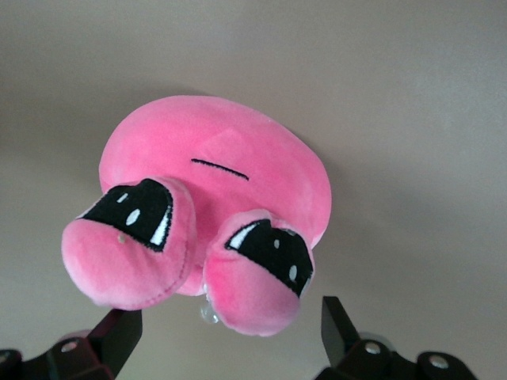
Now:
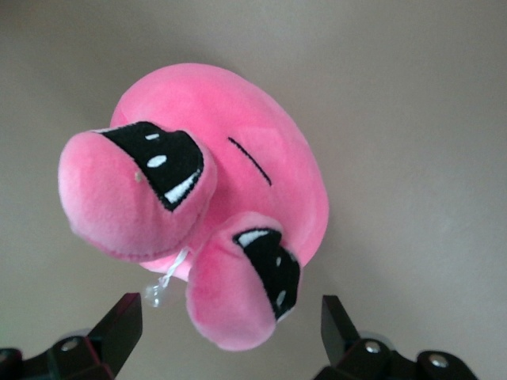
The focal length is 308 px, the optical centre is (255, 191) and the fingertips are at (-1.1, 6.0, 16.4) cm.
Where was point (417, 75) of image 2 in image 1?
out of view
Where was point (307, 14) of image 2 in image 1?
[215, 3]
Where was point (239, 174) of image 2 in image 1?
[214, 185]
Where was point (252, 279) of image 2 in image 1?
[256, 272]
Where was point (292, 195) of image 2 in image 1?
[274, 176]
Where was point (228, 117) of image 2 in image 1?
[183, 142]
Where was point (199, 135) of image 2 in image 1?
[166, 171]
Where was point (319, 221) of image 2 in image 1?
[316, 181]
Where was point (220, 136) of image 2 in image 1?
[183, 162]
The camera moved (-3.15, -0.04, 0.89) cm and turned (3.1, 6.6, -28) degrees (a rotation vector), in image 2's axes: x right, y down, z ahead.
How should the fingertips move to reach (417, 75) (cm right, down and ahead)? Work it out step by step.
Match in image 1: out of view, so can't triangulate
Depth by eye ≈ 26.4 cm
Right of the camera ≈ 14.1 cm
Down from the camera ≈ -10.1 cm
From the fingertips = (right, down, depth) - fingertips = (14.1, -10.1, 26.4) - (-1.1, 6.0, 16.4) = (15.2, -16.1, 10.0) cm
Is that point where the fingertips would close? no
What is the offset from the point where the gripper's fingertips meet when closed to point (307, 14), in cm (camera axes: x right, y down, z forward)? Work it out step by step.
Match in image 1: (215, 3)
Lens distortion: small
Corrected for the turn = (215, 3) rotated by (-3.1, -6.6, 28) degrees = (269, 19)
Parallax in x = 269 - 307 = -38 px
Pixels from centre = 269 - 255 = 14 px
Depth = (focal length * move right - pixels from centre * move ahead) / parallax = (308 * (-3.15) - 14 * 0.89) / (-38) = (-970.2 - 12.46) / (-38) = -982.66 / (-38) = 25.9 cm
Right of the camera ≈ 4.4 cm
Down from the camera ≈ -15.1 cm
From the fingertips = (right, down, depth) - fingertips = (4.4, -15.1, 25.9) - (-1.1, 6.0, 16.4) = (5.5, -21.1, 9.5) cm
Is that point where the fingertips would close? no
